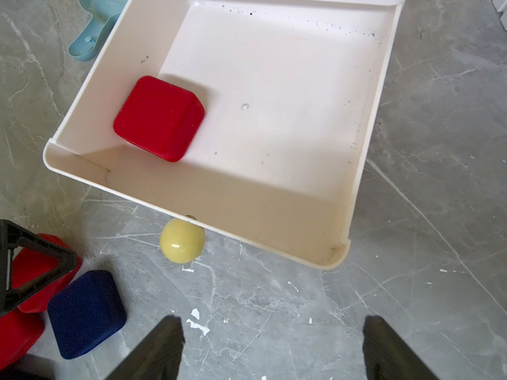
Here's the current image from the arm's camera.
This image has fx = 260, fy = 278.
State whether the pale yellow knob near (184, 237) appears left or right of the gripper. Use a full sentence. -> To reach the pale yellow knob near (184, 237), the hand has to go left.
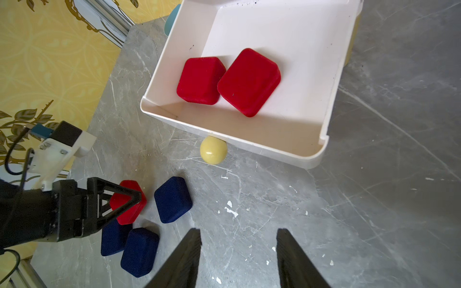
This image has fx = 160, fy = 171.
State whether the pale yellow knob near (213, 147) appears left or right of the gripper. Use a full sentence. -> To reach the pale yellow knob near (213, 147), the hand has to go left.
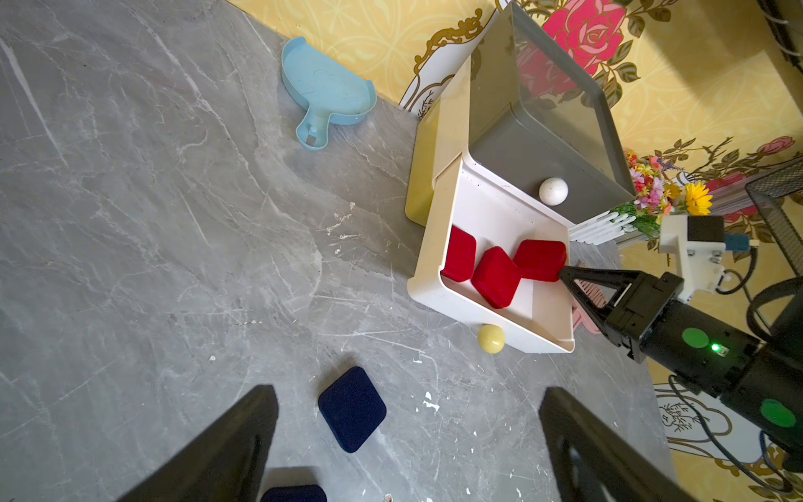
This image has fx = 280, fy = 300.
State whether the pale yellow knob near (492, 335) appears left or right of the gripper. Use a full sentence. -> To reach the pale yellow knob near (492, 335), the hand has to go right.
